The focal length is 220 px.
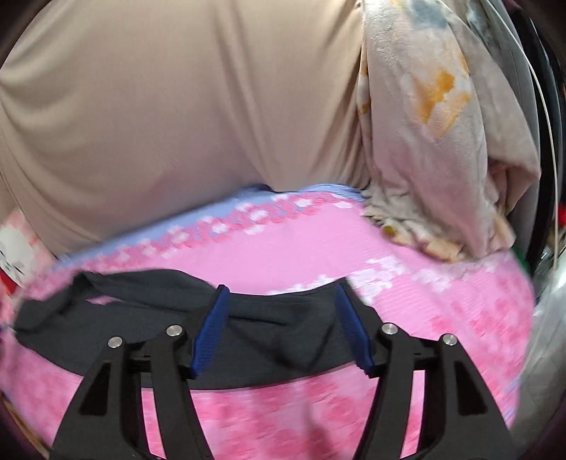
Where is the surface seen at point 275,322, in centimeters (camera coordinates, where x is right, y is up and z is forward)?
(-0.8, -11.1, 24.4)

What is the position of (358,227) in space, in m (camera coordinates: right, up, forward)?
(0.142, 0.005, 0.391)

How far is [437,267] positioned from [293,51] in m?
0.526

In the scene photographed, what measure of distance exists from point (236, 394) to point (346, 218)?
0.358m

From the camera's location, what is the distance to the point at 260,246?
0.400 metres

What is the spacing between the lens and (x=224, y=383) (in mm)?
185

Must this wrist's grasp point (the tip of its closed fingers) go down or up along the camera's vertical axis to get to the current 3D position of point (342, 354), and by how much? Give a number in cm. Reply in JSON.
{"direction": "down", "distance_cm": 9.3}

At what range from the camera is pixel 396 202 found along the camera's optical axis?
41.1 centimetres

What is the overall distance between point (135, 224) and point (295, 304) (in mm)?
569

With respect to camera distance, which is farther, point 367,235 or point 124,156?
point 124,156

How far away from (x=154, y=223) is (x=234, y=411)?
23.14 inches

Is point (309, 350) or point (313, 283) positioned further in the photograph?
point (313, 283)

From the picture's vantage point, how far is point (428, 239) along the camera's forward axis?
1.102ft

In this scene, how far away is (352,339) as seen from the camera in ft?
0.276

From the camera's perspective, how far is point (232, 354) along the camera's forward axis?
0.710 feet

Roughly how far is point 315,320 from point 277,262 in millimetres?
139

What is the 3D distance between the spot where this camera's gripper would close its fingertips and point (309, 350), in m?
0.122

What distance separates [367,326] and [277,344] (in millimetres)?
172

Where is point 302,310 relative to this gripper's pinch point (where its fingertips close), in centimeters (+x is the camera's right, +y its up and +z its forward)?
(2.4, -6.1, 12.0)

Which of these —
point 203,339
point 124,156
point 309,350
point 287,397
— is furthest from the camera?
point 124,156

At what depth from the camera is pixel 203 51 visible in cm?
32.5

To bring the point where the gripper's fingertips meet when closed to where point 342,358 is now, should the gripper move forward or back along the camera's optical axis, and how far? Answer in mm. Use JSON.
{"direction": "forward", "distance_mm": 61}

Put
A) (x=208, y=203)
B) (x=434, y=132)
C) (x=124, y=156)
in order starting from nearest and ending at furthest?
(x=434, y=132)
(x=124, y=156)
(x=208, y=203)

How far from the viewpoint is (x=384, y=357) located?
0.062m

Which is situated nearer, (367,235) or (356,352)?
(356,352)

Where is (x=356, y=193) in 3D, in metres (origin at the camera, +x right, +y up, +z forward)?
(0.199, 0.098, 0.558)

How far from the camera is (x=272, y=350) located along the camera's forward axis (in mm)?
214
